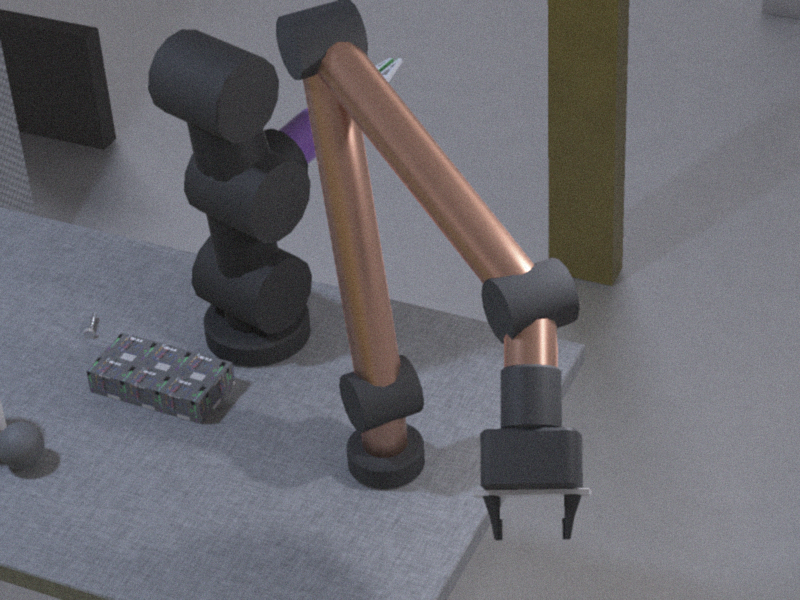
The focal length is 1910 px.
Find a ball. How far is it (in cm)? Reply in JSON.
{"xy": [21, 445], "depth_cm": 227.6}
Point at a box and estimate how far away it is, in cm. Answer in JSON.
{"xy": [161, 377], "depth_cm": 238.1}
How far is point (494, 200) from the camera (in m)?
4.046
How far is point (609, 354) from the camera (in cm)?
361.8
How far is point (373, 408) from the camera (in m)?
2.179
